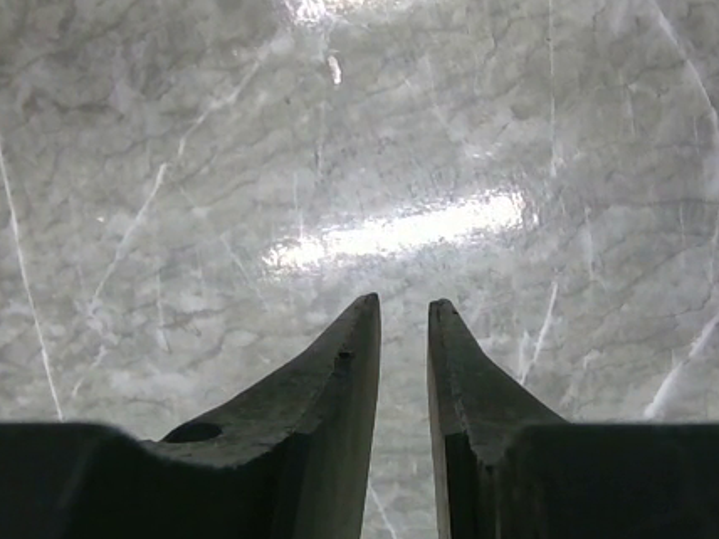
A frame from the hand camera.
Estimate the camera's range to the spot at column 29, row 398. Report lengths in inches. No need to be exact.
14 inches
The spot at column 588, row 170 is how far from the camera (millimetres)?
191 millimetres
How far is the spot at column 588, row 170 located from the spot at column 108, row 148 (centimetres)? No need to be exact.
18 centimetres
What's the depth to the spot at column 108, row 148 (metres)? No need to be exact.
0.26 metres
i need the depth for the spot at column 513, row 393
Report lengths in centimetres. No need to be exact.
9 centimetres
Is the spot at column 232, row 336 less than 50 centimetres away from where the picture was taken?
yes
